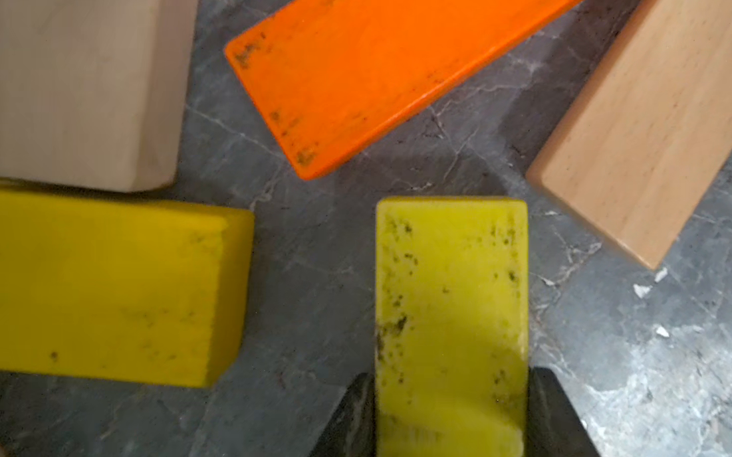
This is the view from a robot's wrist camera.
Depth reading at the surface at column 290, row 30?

8.2 centimetres

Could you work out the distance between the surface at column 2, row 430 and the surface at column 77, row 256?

4.6 centimetres

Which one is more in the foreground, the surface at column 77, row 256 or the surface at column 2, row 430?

the surface at column 77, row 256

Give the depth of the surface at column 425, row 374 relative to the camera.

8.2 centimetres

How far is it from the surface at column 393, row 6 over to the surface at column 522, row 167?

4.2 centimetres

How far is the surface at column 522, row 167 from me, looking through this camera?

9.3 centimetres

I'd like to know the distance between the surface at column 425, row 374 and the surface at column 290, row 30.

6.3 centimetres

